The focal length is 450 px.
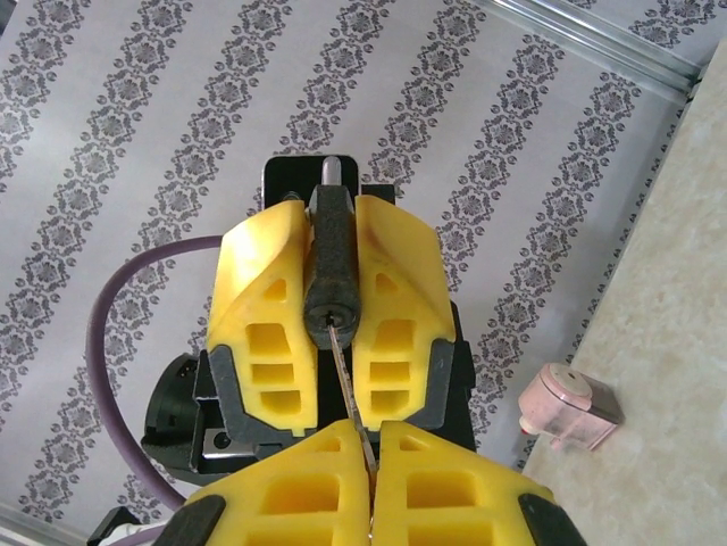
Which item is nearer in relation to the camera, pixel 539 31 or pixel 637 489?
pixel 637 489

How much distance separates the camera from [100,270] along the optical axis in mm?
663

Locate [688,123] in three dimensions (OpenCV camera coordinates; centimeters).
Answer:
(43.1, -20.4, 58.6)

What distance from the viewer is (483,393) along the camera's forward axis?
2.251 ft

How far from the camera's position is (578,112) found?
0.684 metres

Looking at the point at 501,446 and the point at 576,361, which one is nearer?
the point at 576,361

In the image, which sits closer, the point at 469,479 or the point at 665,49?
the point at 469,479

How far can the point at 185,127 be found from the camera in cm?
66.4

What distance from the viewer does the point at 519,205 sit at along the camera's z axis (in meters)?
0.684

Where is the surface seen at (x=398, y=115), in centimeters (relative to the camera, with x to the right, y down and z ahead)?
(5.2, -24.6, 67.6)

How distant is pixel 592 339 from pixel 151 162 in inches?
26.45

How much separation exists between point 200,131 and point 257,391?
0.640m

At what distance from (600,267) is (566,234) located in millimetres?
74

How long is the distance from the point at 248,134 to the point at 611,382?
589 mm

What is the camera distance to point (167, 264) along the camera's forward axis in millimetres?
668

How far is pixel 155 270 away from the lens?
66.8cm

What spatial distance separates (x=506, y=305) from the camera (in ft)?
2.246
